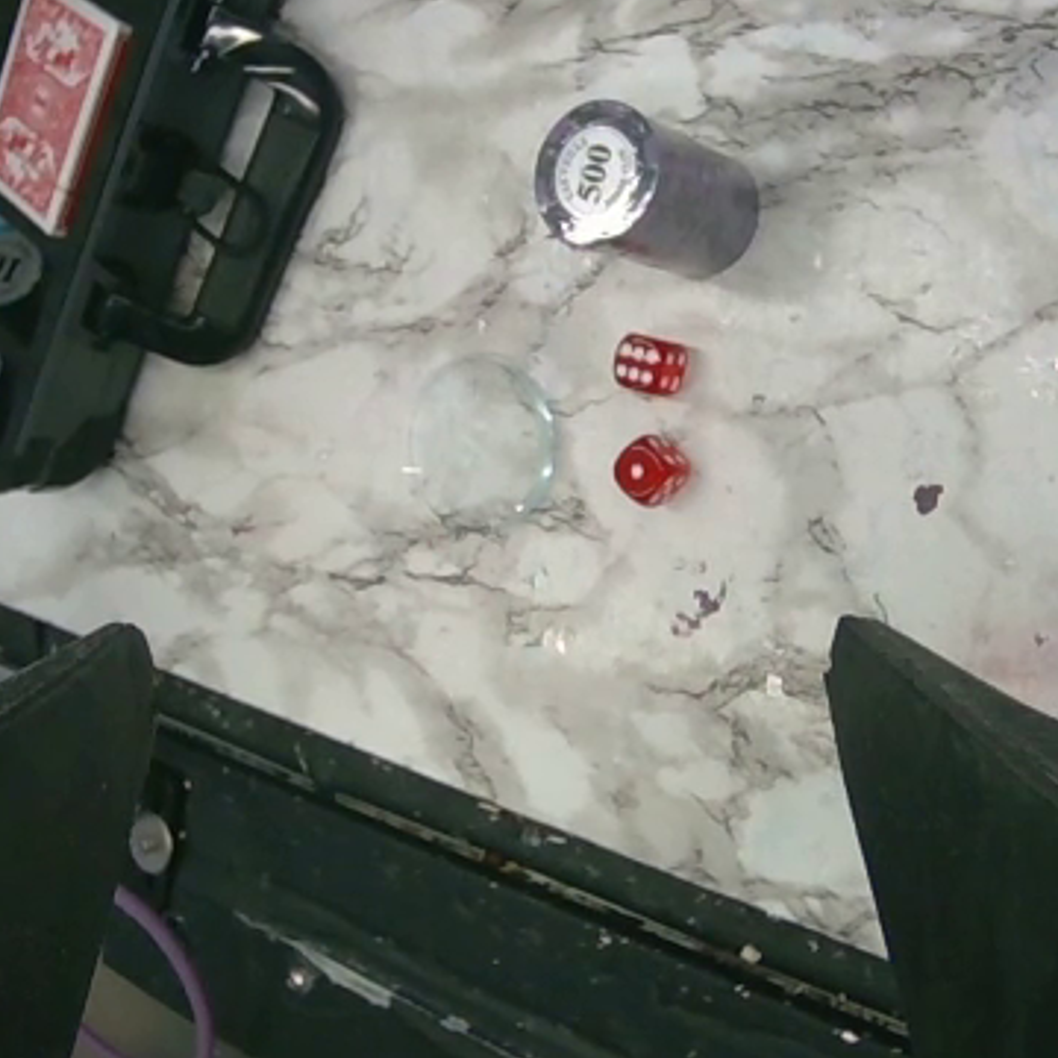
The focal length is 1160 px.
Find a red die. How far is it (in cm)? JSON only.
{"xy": [648, 362], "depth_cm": 36.5}
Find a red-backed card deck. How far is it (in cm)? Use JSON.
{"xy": [66, 45], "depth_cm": 45.8}
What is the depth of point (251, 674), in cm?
50.0
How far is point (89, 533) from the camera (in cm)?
56.3
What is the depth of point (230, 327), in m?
0.47
